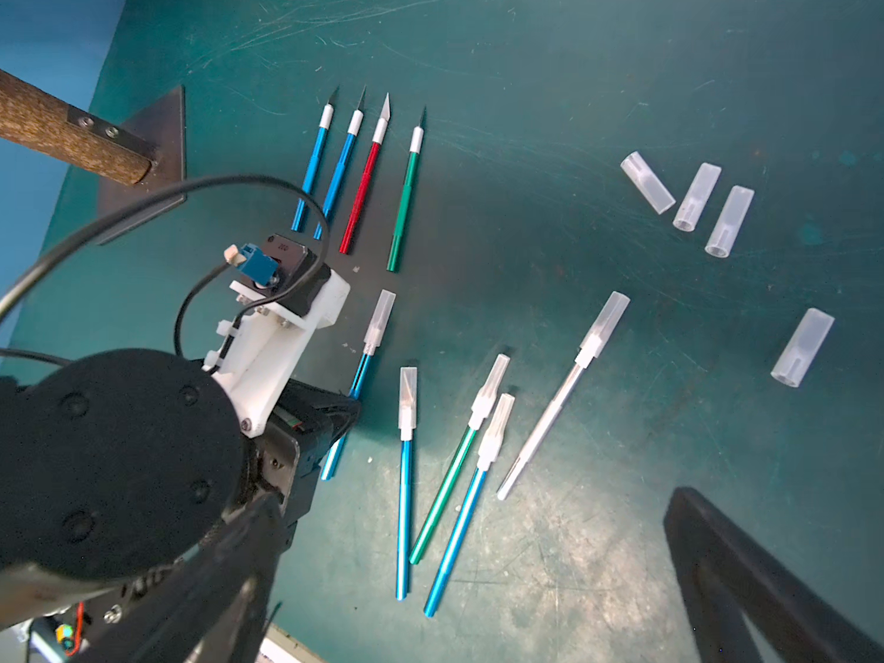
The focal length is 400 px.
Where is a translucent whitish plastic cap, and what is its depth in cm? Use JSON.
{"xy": [808, 337], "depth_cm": 21.8}
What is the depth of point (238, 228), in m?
0.386
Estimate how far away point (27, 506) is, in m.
0.101
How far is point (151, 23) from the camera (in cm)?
51.0
